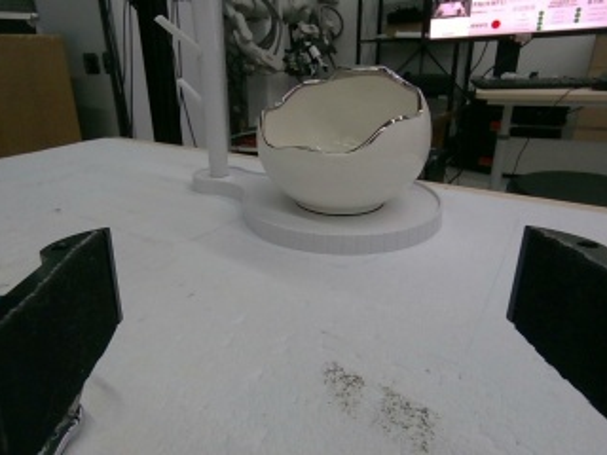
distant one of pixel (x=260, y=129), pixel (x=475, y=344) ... Pixel (x=260, y=129)
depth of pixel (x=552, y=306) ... 85 millimeters
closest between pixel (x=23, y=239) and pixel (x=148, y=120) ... Pixel (x=23, y=239)
